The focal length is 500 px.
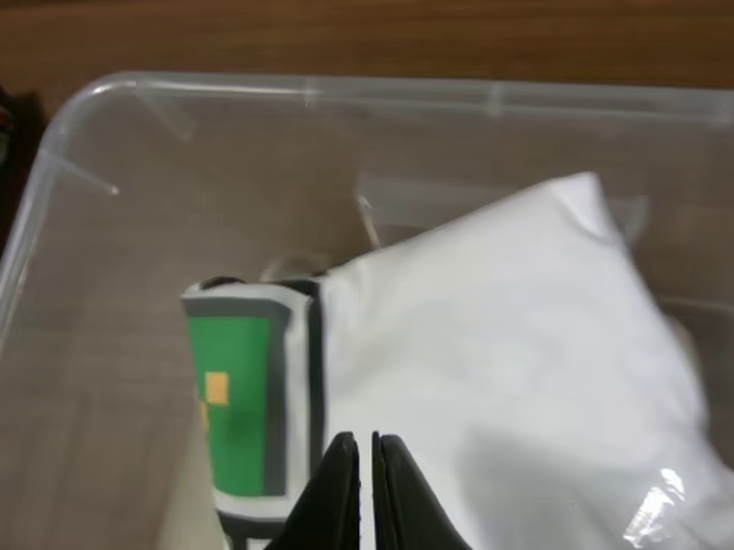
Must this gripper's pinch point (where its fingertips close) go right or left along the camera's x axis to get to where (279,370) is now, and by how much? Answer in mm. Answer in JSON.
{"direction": "left", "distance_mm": 28}

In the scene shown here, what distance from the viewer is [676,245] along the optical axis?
0.603 ft

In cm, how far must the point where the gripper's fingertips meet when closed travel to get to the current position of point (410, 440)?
4.4

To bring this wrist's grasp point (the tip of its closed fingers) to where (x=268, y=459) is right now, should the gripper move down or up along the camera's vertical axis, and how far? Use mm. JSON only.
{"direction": "down", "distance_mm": 19}

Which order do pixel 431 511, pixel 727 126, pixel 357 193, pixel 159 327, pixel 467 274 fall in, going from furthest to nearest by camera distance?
1. pixel 159 327
2. pixel 357 193
3. pixel 467 274
4. pixel 727 126
5. pixel 431 511

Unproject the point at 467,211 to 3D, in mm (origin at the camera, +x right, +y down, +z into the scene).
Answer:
(34, -21, 166)

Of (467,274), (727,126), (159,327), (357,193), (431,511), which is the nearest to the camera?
(431,511)

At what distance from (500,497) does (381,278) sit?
0.068 meters

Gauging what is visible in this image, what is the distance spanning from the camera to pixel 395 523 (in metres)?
0.061

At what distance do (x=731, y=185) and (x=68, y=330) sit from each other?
21.0cm

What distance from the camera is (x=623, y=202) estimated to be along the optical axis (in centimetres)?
15.1

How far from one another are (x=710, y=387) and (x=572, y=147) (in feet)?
0.499

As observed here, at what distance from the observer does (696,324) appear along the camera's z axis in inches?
8.69

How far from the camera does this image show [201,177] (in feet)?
0.627

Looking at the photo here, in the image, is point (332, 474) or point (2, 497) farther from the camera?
point (2, 497)

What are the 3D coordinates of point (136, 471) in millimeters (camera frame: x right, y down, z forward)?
(-94, 80, 203)

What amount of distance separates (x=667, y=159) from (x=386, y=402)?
100 millimetres

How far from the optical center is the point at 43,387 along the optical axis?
0.532 feet

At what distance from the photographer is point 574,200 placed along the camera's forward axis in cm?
13.9

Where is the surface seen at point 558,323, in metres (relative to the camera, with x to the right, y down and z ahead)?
(0.052, 0.013, 0.133)

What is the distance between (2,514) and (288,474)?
93 millimetres

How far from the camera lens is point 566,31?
27.3 cm

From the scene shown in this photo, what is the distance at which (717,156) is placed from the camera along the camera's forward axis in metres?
0.123

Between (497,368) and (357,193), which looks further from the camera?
(357,193)

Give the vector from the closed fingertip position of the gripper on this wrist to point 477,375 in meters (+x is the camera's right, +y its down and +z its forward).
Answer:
(0.029, -0.007, 0.041)

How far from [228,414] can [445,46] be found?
0.791ft

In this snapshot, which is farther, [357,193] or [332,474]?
[357,193]
